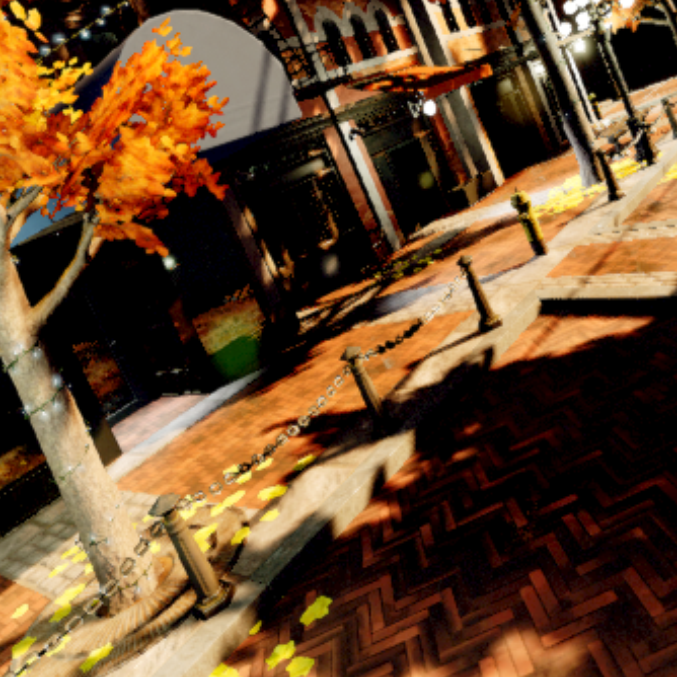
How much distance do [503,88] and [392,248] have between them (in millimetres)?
7543

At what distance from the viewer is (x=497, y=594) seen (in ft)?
12.8

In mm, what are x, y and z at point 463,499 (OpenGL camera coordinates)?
(914, -1093, -4881)

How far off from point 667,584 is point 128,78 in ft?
13.3

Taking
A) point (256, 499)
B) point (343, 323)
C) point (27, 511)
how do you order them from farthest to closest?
point (343, 323) → point (27, 511) → point (256, 499)

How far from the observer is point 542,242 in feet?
29.2

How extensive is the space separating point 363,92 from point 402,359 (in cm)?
896

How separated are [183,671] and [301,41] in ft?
39.5

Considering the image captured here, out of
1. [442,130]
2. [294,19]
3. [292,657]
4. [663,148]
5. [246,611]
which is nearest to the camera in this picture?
[292,657]

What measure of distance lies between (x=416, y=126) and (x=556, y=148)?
5589 millimetres

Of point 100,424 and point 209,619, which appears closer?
point 209,619

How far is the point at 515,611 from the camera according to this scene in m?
3.75

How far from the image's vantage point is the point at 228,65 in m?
5.90

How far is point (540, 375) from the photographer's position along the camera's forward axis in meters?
6.04

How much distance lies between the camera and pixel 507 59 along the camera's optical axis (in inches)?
708

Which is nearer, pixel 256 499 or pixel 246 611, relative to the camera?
pixel 246 611

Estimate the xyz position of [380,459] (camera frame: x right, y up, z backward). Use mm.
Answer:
(372, -936, -5661)

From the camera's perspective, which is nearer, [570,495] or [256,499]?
[570,495]

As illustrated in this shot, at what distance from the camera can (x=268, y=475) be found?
6.46 meters

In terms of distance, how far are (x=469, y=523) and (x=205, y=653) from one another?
181cm

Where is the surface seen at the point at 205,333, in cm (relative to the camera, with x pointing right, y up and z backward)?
(-196, 18, -1010)

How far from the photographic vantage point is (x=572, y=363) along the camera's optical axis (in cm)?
596

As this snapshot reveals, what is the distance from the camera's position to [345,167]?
1378 cm
